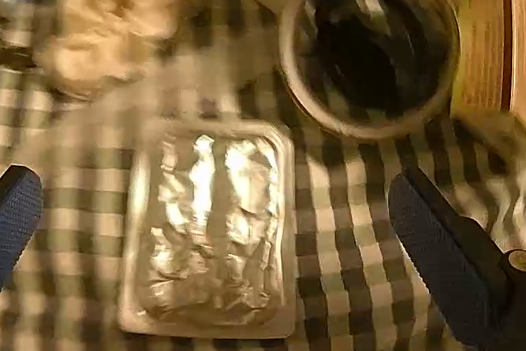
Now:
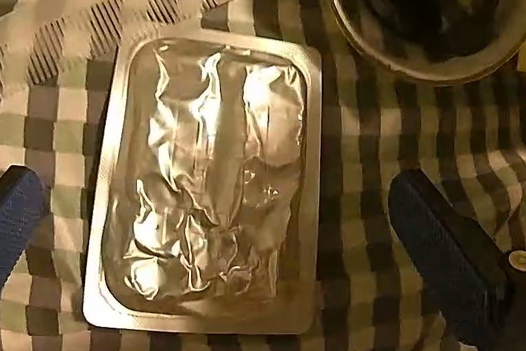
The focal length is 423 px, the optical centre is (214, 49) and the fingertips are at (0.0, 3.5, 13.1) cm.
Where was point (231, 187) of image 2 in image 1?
[223, 229]
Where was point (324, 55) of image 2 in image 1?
[294, 128]
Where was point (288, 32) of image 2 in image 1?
[265, 114]
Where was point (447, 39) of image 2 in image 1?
[401, 101]
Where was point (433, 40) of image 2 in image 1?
[391, 103]
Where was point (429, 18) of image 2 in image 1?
[383, 85]
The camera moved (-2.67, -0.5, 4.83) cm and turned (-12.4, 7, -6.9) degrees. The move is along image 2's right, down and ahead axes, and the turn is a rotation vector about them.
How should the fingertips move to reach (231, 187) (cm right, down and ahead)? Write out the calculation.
In image 1: (223, 229)
Lens distortion: large, but it mostly cancels out here
Without the rotation = (223, 229) rotated by (12.4, -7, 6.9) degrees = (157, 126)
Parallax in x = 157 − 231 = -74 px
Pixels from centre = 157 − 214 = -57 px
Depth = (focal length × move right − pixels from centre × move ahead) / parallax = (423 × (-2.67) − (-57) × 4.83) / (-74) = (-1129.41 − (-275.31)) / (-74) = -854.1 / (-74) = 11.5 cm
Right of the camera = (x − centre x) × depth / focal length = (231 − 214) × 11.5 / 423 = 0.5 cm
Down from the camera = (y − centre y) × depth / focal length = (187 − 49) × 11.5 / 423 = 3.8 cm
From the fingertips = (right, down, depth) − fingertips = (0.5, 3.8, 11.5) − (0.0, 3.5, 13.1) = (0.5, 0.3, -1.6) cm
Between the fingers? yes
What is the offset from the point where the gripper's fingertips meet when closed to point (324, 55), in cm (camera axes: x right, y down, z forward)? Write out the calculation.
In image 1: (294, 128)
Lens distortion: small
Without the rotation = (294, 128) rotated by (12.4, -7, 6.9) degrees = (236, 41)
Parallax in x = 236 − 324 = -88 px
Pixels from centre = 236 − 214 = 22 px
Depth = (focal length × move right − pixels from centre × move ahead) / parallax = (423 × (-2.67) − 22 × 4.83) / (-88) = (-1129.41 − 106.26) / (-88) = -1235.67 / (-88) = 14.0 cm
Right of the camera = (x − centre x) × depth / focal length = (324 − 214) × 14.0 / 423 = 3.6 cm
Down from the camera = (y − centre y) × depth / focal length = (55 − 49) × 14.0 / 423 = 0.2 cm
From the fingertips = (right, down, depth) − fingertips = (3.6, 0.2, 14.0) − (0.0, 3.5, 13.1) = (3.6, -3.3, 0.9) cm
Between the fingers? no
